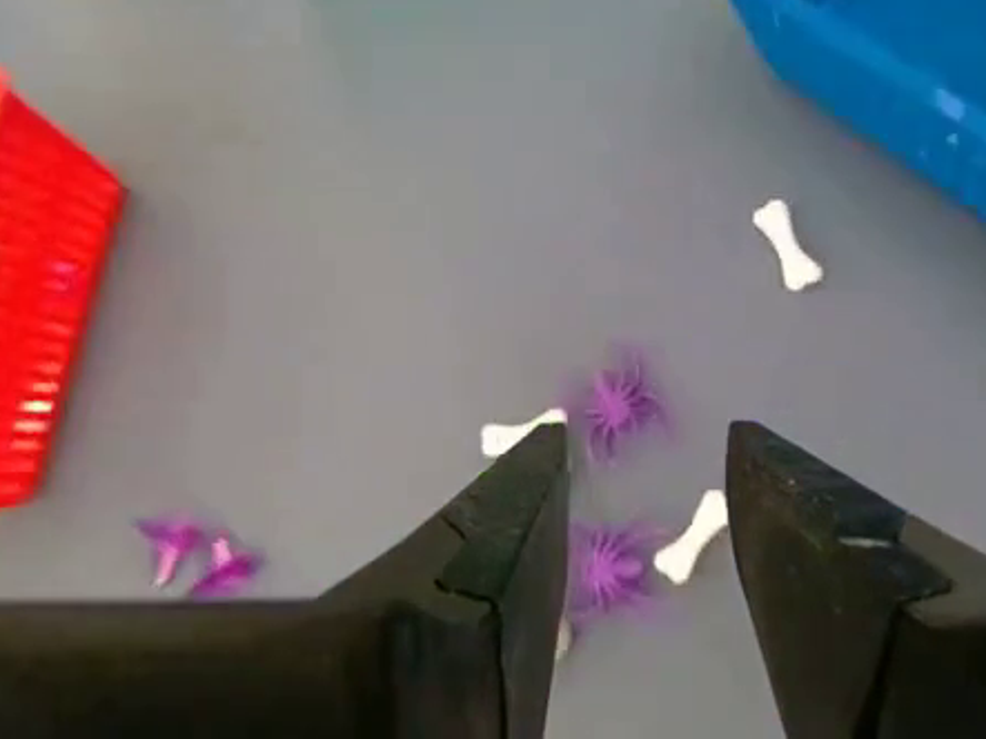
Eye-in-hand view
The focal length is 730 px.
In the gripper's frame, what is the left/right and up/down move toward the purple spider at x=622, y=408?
It's 0.1 in left and 1.3 in down.
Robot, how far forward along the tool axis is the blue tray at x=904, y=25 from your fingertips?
Roughly 4.7 in.
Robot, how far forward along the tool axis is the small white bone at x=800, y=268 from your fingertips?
Roughly 3.5 in.
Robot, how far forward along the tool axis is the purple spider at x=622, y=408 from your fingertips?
Roughly 3.2 in.
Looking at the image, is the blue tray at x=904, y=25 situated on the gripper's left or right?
The blue tray at x=904, y=25? right.
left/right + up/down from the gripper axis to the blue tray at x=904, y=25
You'd move 3.0 in right and 2.6 in up.
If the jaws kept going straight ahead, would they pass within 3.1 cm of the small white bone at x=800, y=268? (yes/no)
No
